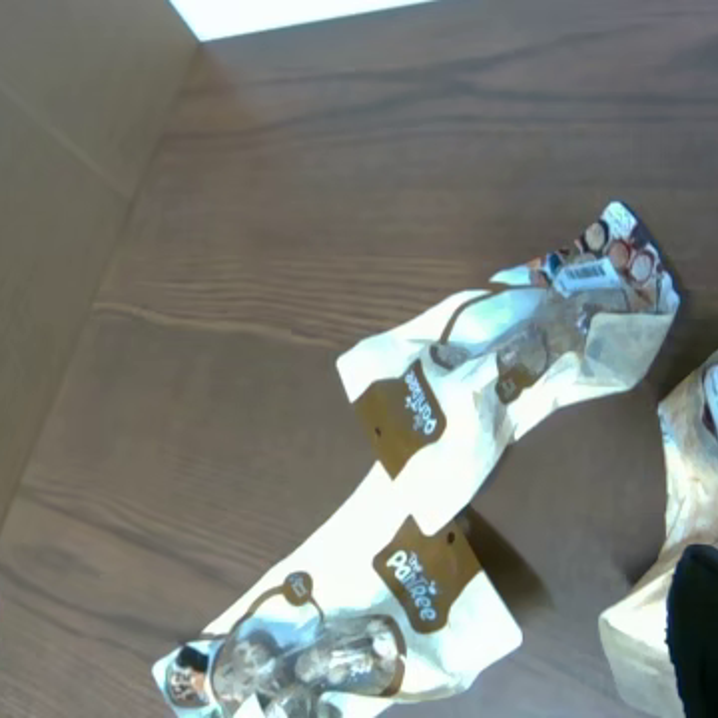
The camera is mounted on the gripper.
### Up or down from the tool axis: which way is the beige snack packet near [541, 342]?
down

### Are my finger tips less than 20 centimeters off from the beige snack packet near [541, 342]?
nope

